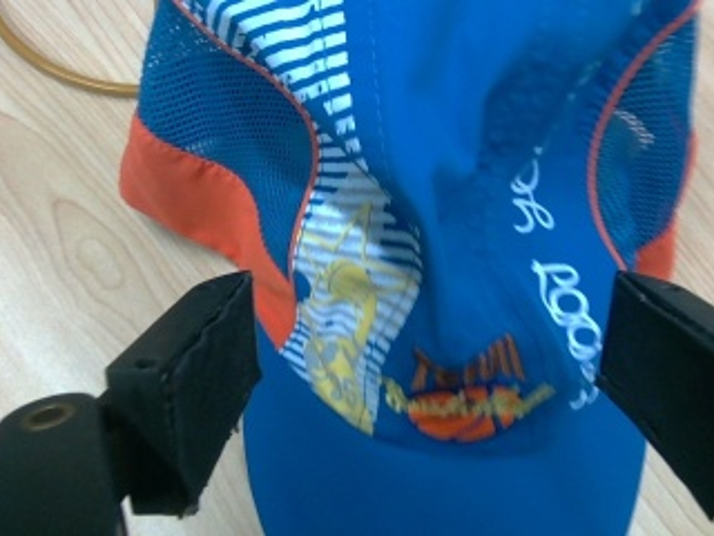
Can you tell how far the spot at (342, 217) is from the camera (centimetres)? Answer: 12.5 centimetres.
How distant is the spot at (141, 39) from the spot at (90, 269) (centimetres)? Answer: 10.1 centimetres.
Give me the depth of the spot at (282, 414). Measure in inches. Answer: 6.8 inches.
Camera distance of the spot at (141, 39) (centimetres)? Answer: 21.4 centimetres.
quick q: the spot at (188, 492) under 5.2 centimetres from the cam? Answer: No.
